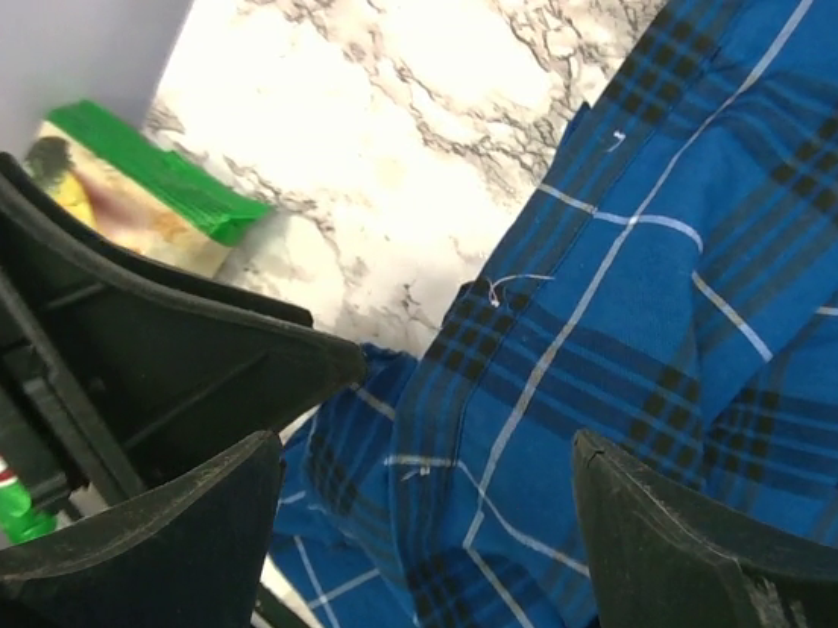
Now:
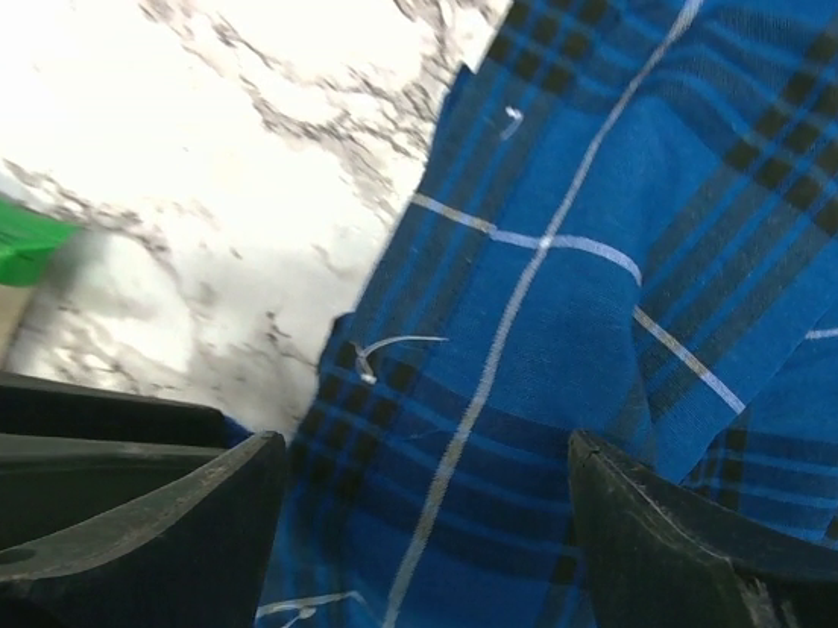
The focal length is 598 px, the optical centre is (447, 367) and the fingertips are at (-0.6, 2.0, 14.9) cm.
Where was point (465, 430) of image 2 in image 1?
[561, 340]
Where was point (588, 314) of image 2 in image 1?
[660, 267]
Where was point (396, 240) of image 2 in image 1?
[524, 213]
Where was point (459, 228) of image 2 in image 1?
[570, 208]
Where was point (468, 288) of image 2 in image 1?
[572, 248]
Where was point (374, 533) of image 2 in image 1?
[485, 403]
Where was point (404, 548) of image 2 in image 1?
[506, 417]
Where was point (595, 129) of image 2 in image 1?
[677, 148]
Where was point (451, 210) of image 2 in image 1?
[566, 196]
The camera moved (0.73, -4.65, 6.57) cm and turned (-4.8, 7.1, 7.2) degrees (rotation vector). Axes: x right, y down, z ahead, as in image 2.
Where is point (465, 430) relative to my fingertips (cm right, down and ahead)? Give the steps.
Match in image 1: (561, 340)
Lens distortion: small
Corrected for the turn = (561, 340) rotated by (4.8, -7.1, -7.2) degrees = (479, 281)
Disparity in y = 281 - 430 = -149 px
Pixels from centre = 281 - 367 = -86 px
Depth = (focal length × move down - pixels from centre × move ahead) / disparity = (598 × (-4.65) - (-86) × 6.57) / (-149) = (-2780.7 - (-565.02)) / (-149) = -2215.68 / (-149) = 14.9 cm
Right of the camera = (x - centre x) × depth / focal length = (465 - 447) × 14.9 / 598 = 0.4 cm
Down from the camera = (y - centre y) × depth / focal length = (430 - 367) × 14.9 / 598 = 1.6 cm
From the fingertips = (right, down, depth) - fingertips = (0.4, 1.6, 14.9) - (-0.6, 2.0, 14.9) = (1.0, -0.4, 0.0) cm
Between the fingers? yes
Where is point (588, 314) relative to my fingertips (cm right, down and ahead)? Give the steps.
Match in image 1: (660, 267)
Lens distortion: small
Corrected for the turn = (660, 267) rotated by (4.8, -7.1, -7.2) degrees = (566, 198)
Disparity in y = 198 - 314 = -116 px
Pixels from centre = 198 - 367 = -169 px
Depth = (focal length × move down - pixels from centre × move ahead) / disparity = (598 × (-4.65) - (-169) × 6.57) / (-116) = (-2780.7 - (-1110.33)) / (-116) = -1670.37 / (-116) = 14.4 cm
Right of the camera = (x - centre x) × depth / focal length = (588 - 447) × 14.4 / 598 = 3.4 cm
Down from the camera = (y - centre y) × depth / focal length = (314 - 367) × 14.4 / 598 = -1.3 cm
From the fingertips = (right, down, depth) - fingertips = (3.4, -1.3, 14.4) - (-0.6, 2.0, 14.9) = (4.0, -3.3, -0.5) cm
Between the fingers? no
